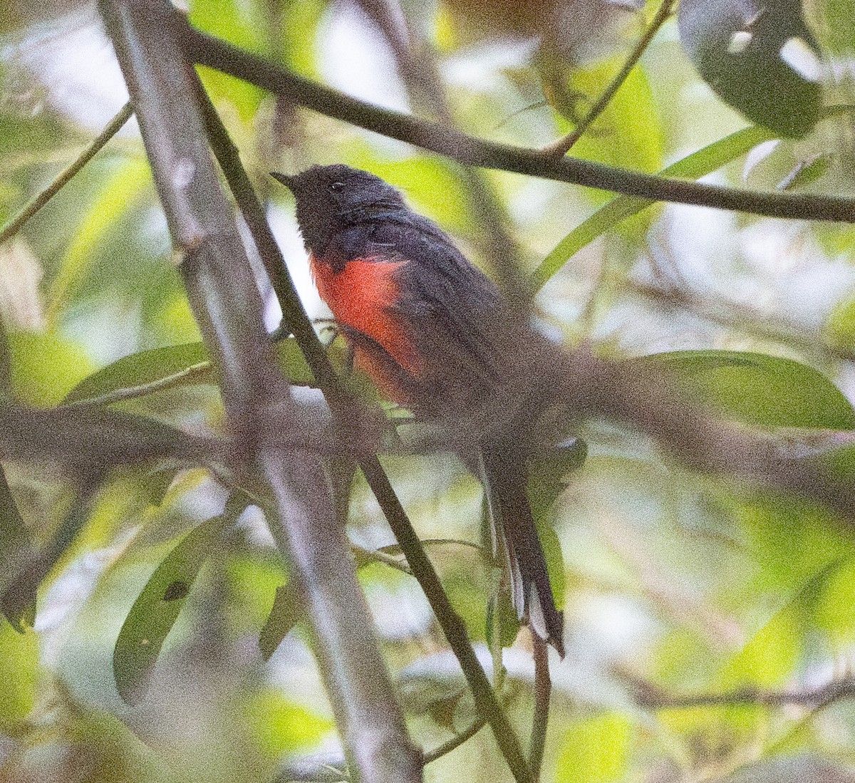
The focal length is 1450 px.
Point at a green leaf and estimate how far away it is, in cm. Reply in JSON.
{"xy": [174, 370], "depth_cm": 33.6}
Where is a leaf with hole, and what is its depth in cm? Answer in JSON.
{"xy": [162, 606], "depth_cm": 33.4}
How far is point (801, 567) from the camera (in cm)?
34.0
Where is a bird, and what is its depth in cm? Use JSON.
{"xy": [435, 348], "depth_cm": 40.3}
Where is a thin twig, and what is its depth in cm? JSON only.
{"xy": [144, 387], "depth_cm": 32.1}
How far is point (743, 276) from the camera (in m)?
0.365
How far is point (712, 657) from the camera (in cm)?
36.0
